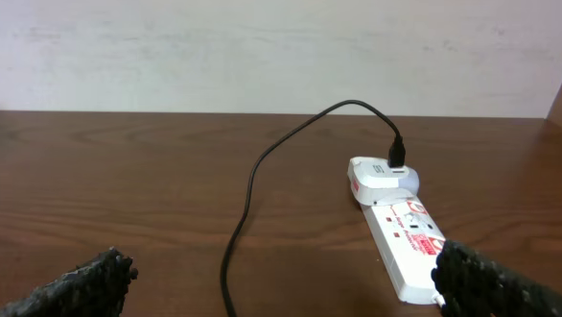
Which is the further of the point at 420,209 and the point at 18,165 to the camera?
the point at 18,165

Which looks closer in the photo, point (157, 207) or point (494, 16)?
point (157, 207)

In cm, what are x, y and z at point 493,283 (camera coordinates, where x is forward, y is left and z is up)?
(7.0, -4.8, -2.8)

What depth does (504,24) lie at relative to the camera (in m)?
0.549

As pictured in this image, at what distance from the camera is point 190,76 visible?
57.6 cm

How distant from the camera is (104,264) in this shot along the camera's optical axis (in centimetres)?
8.3

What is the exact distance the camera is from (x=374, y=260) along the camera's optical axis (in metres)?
0.306

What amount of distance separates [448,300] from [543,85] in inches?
28.14

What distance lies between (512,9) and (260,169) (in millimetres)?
509

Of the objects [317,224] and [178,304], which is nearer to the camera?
[178,304]

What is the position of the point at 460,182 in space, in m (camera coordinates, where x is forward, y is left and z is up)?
(0.426, -0.243, -0.033)

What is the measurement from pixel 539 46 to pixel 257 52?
0.507 meters

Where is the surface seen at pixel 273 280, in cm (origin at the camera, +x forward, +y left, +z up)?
(28.3, 0.7, -11.1)

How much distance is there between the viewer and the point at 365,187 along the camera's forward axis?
1.091 feet

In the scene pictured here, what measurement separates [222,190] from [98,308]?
32.1 cm

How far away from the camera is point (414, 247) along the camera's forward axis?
0.939ft

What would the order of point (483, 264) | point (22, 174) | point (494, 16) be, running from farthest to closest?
point (494, 16)
point (22, 174)
point (483, 264)

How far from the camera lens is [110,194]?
38.2cm

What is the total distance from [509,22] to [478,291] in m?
0.645

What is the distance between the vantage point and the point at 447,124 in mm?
590

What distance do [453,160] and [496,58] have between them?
25.3 centimetres

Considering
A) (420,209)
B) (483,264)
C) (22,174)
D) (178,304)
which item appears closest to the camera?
(483,264)

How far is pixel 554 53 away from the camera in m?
0.577
